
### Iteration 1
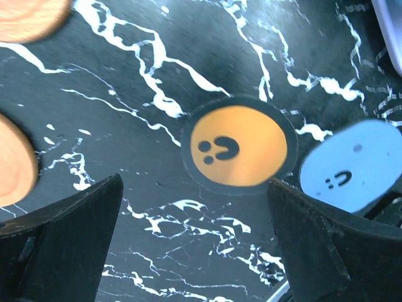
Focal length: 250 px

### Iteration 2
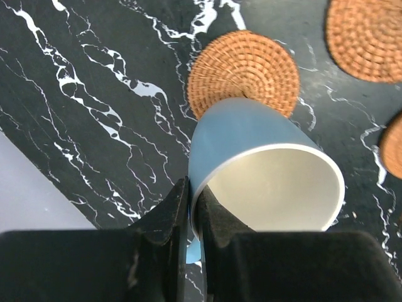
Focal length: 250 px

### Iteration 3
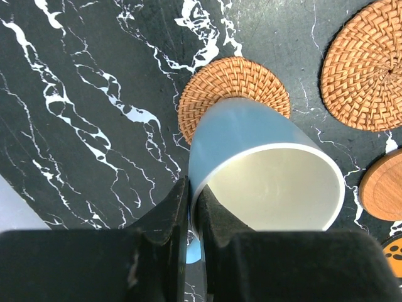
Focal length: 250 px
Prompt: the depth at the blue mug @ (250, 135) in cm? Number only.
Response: 12.1

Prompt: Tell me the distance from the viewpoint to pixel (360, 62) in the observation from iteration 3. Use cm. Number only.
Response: 19.3

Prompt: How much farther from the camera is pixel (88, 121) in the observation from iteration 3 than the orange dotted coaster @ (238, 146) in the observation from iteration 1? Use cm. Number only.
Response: 4.8

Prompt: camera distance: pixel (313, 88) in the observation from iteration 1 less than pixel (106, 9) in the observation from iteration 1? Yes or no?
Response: No.

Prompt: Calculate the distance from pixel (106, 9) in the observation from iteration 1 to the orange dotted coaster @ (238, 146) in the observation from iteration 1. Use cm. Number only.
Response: 12.3

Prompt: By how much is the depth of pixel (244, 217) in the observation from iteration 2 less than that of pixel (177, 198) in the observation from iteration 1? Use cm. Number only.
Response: 3.4

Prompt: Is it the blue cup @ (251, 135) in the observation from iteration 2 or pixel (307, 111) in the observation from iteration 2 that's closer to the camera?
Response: blue cup @ (251, 135) in the observation from iteration 2

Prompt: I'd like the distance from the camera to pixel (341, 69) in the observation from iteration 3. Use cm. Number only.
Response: 19.6

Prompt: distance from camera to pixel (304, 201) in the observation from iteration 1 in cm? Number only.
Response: 10.3

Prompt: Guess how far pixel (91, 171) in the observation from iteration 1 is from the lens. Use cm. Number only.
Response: 19.3

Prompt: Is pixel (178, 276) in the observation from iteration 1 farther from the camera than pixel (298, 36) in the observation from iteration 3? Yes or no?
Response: Yes.

